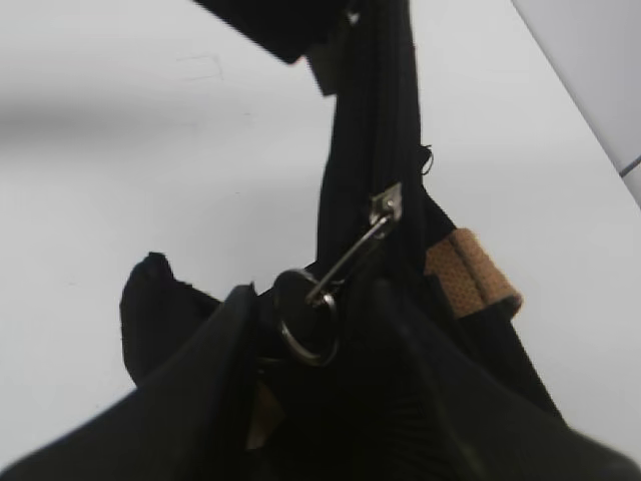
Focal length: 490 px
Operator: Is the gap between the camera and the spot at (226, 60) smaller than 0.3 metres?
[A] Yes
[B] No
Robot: B
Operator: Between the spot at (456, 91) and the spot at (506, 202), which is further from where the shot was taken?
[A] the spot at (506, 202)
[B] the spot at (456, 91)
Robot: B
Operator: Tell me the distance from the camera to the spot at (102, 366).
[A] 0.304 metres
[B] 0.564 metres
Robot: A
